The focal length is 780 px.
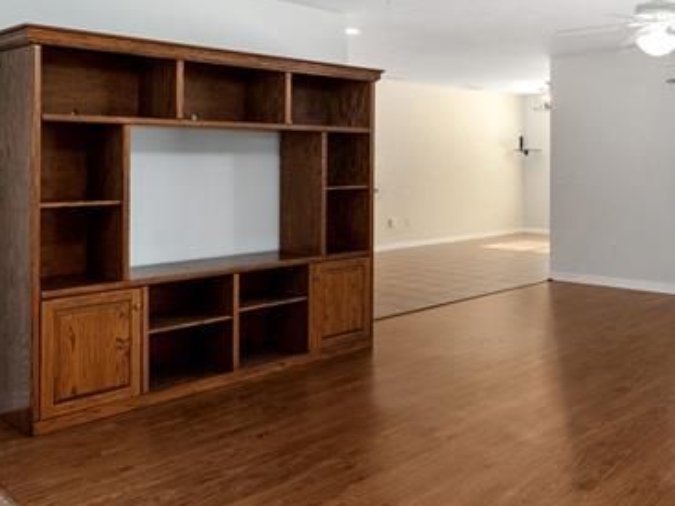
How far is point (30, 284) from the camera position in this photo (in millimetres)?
4254

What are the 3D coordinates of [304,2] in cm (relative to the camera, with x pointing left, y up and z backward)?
(21, 185, -568)

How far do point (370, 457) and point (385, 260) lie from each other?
21.7 feet

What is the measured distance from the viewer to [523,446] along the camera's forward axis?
370 centimetres

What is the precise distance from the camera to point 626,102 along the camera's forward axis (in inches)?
295

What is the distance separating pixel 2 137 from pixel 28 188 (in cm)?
48

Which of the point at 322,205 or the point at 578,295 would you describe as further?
the point at 578,295

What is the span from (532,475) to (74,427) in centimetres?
234

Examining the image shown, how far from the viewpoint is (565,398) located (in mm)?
4358

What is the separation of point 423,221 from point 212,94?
6.63m

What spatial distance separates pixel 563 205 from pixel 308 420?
492 cm

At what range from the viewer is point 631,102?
293 inches

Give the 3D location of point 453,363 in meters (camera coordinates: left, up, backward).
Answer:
(-0.80, -0.70, -5.21)

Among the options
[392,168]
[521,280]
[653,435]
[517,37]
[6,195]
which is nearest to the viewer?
[653,435]

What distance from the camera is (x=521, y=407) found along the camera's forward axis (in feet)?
13.9

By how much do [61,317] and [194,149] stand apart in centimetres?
148

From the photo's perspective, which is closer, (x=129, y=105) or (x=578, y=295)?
(x=129, y=105)

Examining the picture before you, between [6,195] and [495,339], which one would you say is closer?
[6,195]

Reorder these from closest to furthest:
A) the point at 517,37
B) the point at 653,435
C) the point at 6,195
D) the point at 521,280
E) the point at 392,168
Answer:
the point at 653,435
the point at 6,195
the point at 517,37
the point at 521,280
the point at 392,168

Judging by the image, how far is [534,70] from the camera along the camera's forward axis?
30.2 ft

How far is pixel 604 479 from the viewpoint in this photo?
3.26 meters

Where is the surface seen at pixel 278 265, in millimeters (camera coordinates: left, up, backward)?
(319, -50, -5209)

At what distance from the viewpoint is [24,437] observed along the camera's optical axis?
14.2ft
